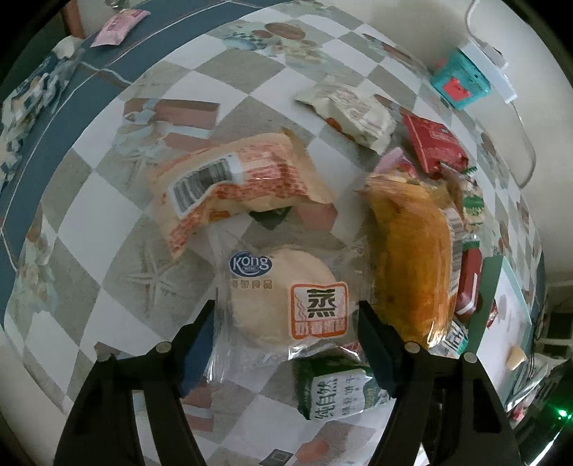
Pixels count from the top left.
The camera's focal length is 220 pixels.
Measured point to point, the orange packet at (411, 258) and the orange-striped bread packet at (233, 182) are 9 cm apart.
Measured point to point, the spot at pixel (245, 272) and the green packet at (336, 390) are 9 cm apart.
Measured point to point, the spot at pixel (103, 324) and the spot at pixel (155, 327) are 4 cm apart.
